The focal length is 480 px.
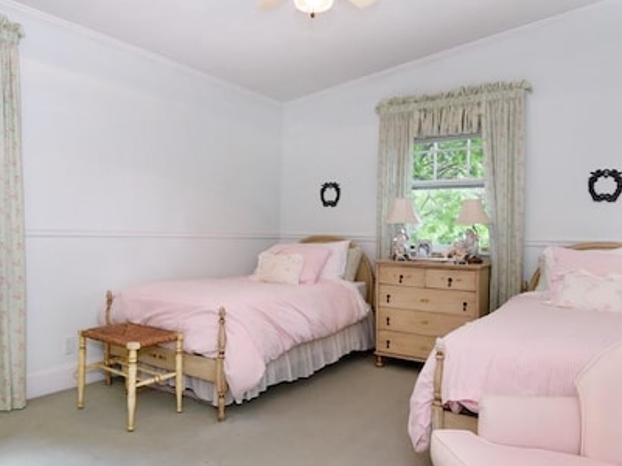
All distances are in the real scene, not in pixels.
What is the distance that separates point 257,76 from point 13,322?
3.04 m

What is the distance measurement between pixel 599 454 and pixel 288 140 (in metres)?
4.47

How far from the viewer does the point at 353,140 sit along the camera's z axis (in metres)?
4.98

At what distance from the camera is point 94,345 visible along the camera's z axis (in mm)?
3442

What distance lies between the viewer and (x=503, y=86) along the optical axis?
405 centimetres

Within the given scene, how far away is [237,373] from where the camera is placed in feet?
9.25

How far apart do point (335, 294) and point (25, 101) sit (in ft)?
8.76

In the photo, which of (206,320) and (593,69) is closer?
(206,320)

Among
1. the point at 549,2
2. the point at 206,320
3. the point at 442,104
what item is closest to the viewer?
the point at 206,320

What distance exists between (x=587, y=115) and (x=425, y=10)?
151 cm

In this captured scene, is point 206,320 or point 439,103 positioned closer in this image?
point 206,320

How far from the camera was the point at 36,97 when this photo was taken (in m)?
3.16

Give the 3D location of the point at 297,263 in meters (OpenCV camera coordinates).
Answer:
(-0.12, 0.26, 4.10)

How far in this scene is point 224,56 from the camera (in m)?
4.10

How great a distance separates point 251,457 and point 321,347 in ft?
4.90

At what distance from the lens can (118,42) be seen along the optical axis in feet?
12.0

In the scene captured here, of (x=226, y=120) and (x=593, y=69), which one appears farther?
(x=226, y=120)

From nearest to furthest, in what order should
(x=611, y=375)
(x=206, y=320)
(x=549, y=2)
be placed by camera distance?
(x=611, y=375), (x=206, y=320), (x=549, y=2)

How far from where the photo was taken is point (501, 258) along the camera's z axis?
13.2ft

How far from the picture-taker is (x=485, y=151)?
412cm

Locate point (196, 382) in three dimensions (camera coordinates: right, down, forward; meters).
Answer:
(-0.75, 0.98, 3.07)

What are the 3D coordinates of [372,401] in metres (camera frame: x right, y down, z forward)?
(0.41, 1.14, 3.27)

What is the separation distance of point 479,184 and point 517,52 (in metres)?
1.11
